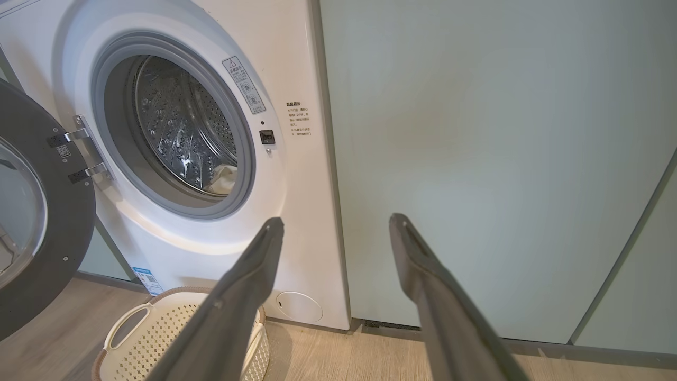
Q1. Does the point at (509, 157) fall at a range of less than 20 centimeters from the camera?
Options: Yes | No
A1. No

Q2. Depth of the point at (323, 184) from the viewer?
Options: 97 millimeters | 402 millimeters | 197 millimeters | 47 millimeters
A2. 402 millimeters

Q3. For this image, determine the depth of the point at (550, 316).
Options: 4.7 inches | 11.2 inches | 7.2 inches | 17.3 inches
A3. 17.3 inches

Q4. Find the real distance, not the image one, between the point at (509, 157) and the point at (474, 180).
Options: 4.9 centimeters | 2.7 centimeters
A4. 4.9 centimeters

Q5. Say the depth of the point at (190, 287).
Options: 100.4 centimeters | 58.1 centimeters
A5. 58.1 centimeters

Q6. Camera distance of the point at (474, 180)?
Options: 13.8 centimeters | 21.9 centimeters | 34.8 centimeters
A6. 34.8 centimeters

